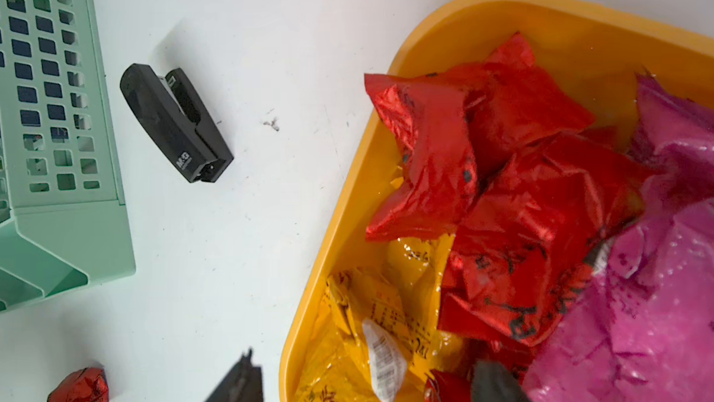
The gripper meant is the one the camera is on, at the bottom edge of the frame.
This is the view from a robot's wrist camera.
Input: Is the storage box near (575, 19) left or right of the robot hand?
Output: Right
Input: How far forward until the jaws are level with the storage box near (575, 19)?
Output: Approximately 97 millimetres
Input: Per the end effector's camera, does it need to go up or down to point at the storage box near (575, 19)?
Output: Up
